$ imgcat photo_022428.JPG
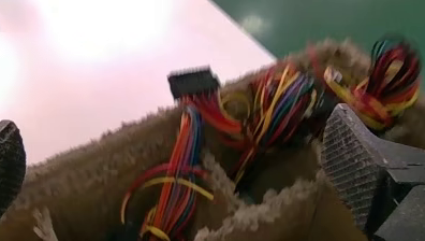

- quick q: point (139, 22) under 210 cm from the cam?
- yes
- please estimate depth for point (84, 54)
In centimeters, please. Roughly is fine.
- 86 cm
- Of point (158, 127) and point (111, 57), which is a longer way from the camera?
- point (111, 57)
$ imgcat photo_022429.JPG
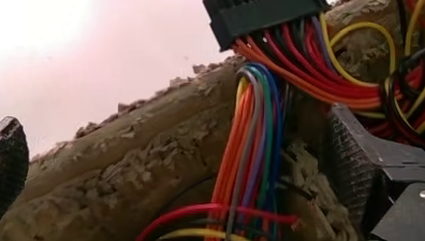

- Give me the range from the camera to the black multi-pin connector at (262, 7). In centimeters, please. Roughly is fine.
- 17 cm
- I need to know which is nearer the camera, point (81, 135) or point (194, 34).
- point (81, 135)
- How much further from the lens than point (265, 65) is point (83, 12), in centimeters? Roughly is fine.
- 49 cm
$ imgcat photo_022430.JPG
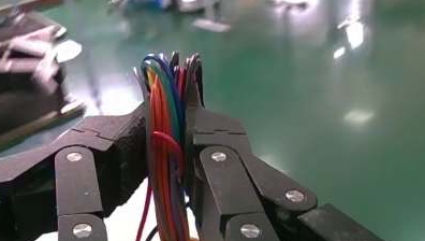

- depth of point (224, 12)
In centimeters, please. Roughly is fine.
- 461 cm
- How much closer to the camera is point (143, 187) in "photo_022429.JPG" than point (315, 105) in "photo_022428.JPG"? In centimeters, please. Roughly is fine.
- 20 cm
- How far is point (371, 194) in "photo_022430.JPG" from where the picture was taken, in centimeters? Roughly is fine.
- 217 cm
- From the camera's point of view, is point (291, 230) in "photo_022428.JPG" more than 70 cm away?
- no
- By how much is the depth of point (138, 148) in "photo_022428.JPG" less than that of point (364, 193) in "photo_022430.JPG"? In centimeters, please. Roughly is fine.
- 182 cm
